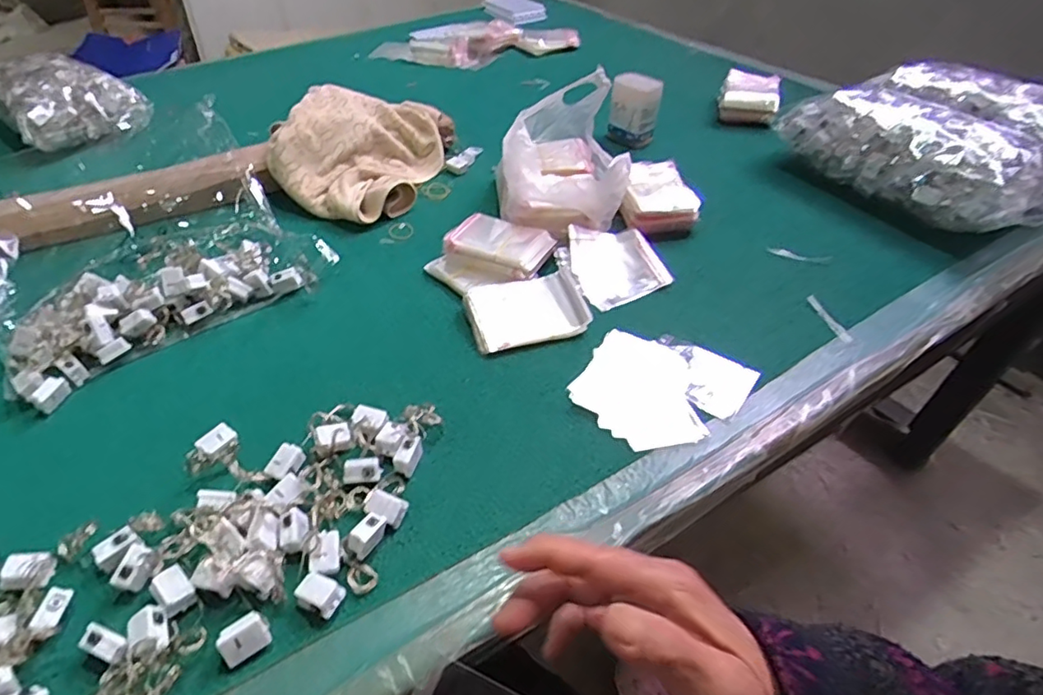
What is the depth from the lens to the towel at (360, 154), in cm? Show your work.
Opposite edges: (268, 141), (453, 141)
True size across the view ≈ 24.3 cm
Apparent size = 453 - 268 = 185 px
Focal length ≈ 580 px
Distance from the camera = focal length · true size / apparent size = 580 · 24.3 / 185 = 76.2 cm
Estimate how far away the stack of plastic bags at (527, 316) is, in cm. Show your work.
Opposite edges: (470, 327), (585, 301)
True size across the view ≈ 11.4 cm
Apparent size = √((585 - 470)² + (327 - 301)²) = 118 px
Distance from the camera = focal length · true size / apparent size = 580 · 11.4 / 118 = 56.0 cm
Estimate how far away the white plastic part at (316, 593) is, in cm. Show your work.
Opposite edges: (299, 584), (340, 605)
True size across the view ≈ 3.0 cm
Apparent size = √((340 - 299)² + (605 - 584)²) = 46 px
Distance from the camera = focal length · true size / apparent size = 580 · 3.0 / 46 = 37.8 cm
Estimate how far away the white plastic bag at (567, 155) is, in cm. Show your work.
Opposite edges: (600, 65), (600, 230)
True size across the view ≈ 19.2 cm
Apparent size = 230 - 65 = 165 px
Distance from the camera = focal length · true size / apparent size = 580 · 19.2 / 165 = 67.5 cm
